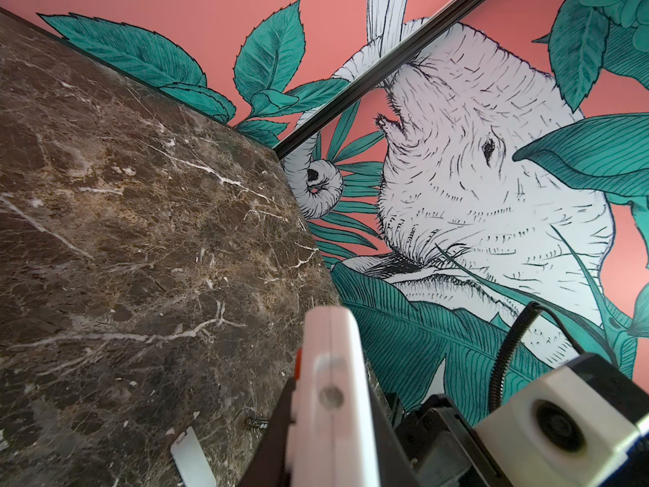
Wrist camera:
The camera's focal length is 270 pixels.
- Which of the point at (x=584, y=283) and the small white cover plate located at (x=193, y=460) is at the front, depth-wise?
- The small white cover plate located at (x=193, y=460).
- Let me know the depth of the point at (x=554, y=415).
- 12.8 centimetres.
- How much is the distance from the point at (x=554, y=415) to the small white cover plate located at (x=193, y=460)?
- 28.7 centimetres.
